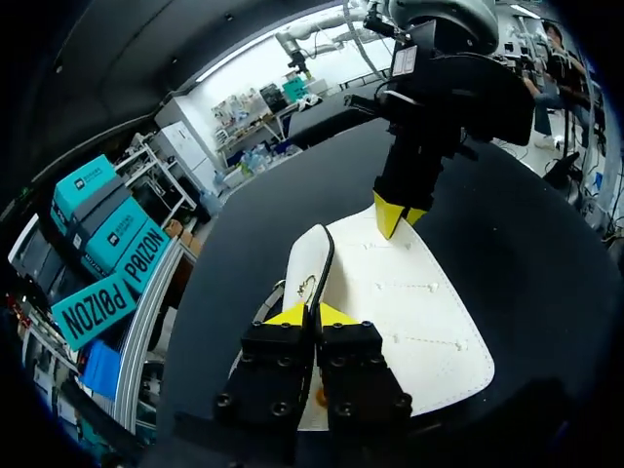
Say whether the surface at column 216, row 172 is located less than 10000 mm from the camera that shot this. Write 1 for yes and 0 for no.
1
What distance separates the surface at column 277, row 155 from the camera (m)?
It's 3.999 m away.
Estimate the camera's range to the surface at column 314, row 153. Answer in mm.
Roughly 613 mm from the viewpoint.
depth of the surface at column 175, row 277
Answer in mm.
911 mm or so.
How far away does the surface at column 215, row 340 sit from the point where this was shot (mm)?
Around 254 mm.
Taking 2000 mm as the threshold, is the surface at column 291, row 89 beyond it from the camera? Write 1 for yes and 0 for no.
1
